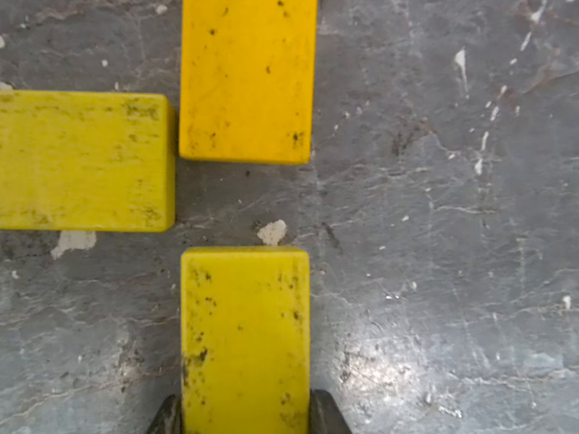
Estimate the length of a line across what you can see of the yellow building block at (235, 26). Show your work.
Physical size ≈ 2.8 cm
Edge pixels: (183, 25), (315, 29)
Apparent size = √((315 - 183)² + (29 - 25)²) = 132 px
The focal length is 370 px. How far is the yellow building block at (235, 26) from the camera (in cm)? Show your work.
Depth = focal length · physical size / apparent size = 370 · 2.8 / 132 = 7.8 cm
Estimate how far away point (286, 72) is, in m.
0.081
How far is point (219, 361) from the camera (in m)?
0.082
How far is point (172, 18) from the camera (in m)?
0.093
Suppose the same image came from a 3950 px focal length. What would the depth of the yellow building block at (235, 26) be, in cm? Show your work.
Depth = focal length · physical size / apparent size = 3950 · 2.8 / 132 = 83.8 cm
